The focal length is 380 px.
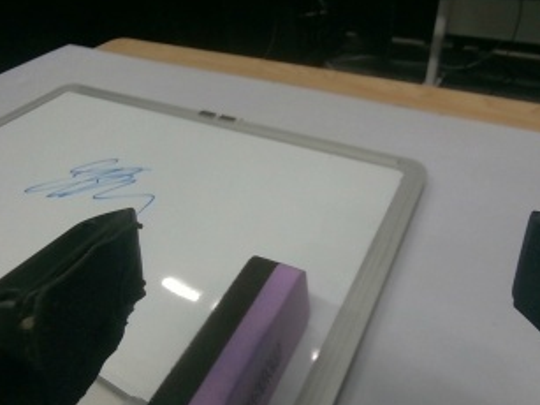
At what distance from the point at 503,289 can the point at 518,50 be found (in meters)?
1.62

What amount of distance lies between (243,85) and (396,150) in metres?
0.21

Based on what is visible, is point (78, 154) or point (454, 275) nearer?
point (454, 275)

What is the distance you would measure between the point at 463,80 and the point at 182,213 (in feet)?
6.30

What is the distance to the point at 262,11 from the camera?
1.62 m

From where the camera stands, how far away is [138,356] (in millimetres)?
216

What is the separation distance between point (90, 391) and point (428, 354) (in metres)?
0.18

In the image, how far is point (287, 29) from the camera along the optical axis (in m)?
1.69

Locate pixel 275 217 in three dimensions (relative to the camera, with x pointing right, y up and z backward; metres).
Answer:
(0.004, -0.011, -0.284)

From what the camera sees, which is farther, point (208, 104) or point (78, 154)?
point (208, 104)

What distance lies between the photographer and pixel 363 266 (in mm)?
242

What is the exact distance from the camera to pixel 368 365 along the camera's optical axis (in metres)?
0.20

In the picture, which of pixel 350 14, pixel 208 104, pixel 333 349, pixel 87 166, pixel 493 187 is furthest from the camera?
pixel 350 14

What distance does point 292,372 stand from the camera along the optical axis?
19.9cm

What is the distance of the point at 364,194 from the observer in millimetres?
292

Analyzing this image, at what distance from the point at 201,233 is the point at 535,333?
21.7cm

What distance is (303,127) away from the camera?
1.238 feet

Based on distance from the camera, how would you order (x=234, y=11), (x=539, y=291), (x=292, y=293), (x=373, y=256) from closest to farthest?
(x=539, y=291) < (x=292, y=293) < (x=373, y=256) < (x=234, y=11)

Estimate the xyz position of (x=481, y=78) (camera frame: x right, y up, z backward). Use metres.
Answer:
(1.020, 0.599, -1.789)

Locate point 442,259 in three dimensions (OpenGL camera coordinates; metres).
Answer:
(0.114, -0.038, -0.247)

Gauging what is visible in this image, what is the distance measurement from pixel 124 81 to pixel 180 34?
114.2 centimetres

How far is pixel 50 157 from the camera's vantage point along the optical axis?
375 mm

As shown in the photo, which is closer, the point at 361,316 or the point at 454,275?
the point at 361,316
